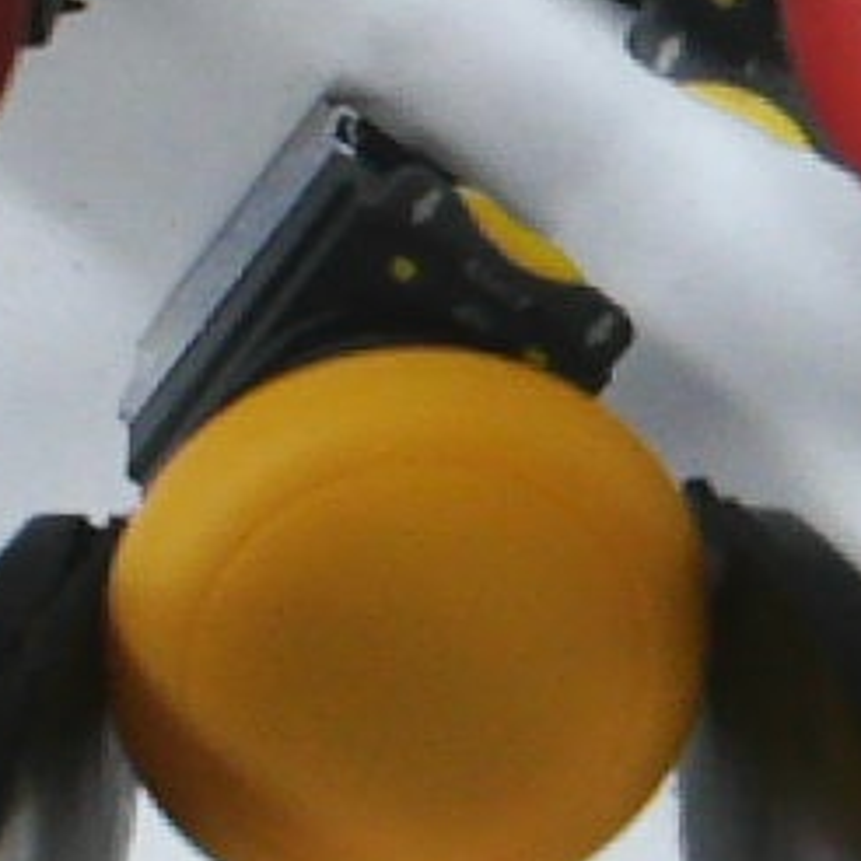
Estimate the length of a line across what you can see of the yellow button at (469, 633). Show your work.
Physical span ≈ 3.7 cm
Edges: (113, 633), (701, 633)
Span in the image = 701 - 113 = 588 px
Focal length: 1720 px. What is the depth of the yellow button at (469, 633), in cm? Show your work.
Distance from the camera = focal length × physical span / span in the image = 1720 × 3.7 / 588 = 10.8 cm
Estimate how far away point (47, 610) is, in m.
0.10
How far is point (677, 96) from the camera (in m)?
0.18
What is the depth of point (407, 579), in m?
0.11
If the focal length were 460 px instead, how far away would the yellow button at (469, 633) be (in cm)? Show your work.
Distance from the camera = focal length × physical span / span in the image = 460 × 3.7 / 588 = 2.9 cm
